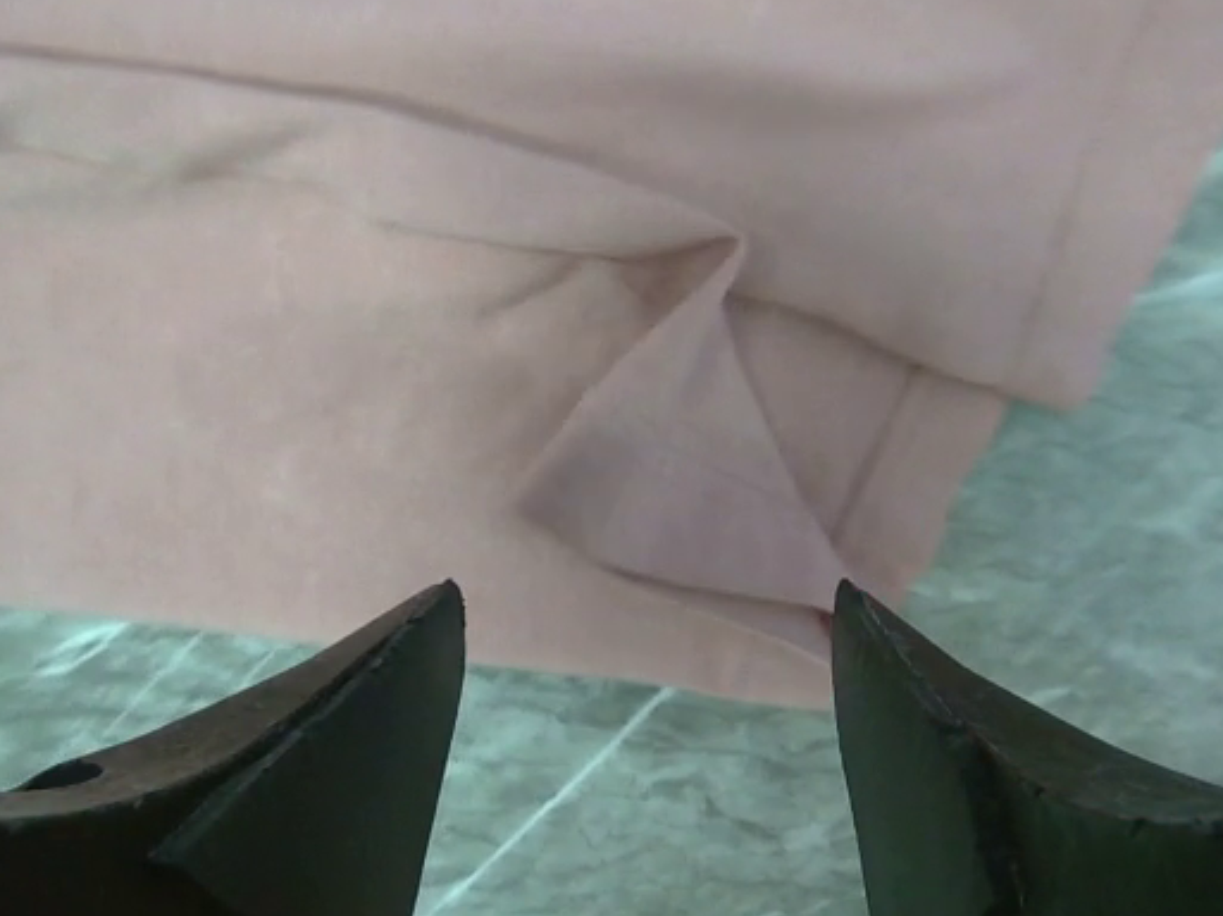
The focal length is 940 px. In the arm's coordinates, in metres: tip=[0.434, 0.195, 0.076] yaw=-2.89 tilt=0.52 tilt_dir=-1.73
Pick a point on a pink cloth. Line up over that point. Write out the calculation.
Pink cloth: pixel (606, 275)
Where the gripper would land: (593, 472)
Gap right in the picture: about 0.005 m
Gap up in the picture: about 0.042 m
Picture right, in the arm's axes = (cos(yaw), sin(yaw)) = (cos(-2.89), sin(-2.89)) = (-0.969, -0.249)
Picture up, in the arm's axes = (-sin(yaw), cos(yaw)) = (0.249, -0.969)
Move = gap right * picture right + gap up * picture up = 0.005 * (-0.969, -0.249) + 0.042 * (0.249, -0.969) = (0.006, -0.042) m
New position = tip + move = (0.434, 0.195) + (0.006, -0.042) = (0.440, 0.153) m
Length of the move = sqrt(0.006^2 + (-0.042)^2) = 0.042 m
Already lined up (within 0.02 m)? 0.042 >= 0.02, so no
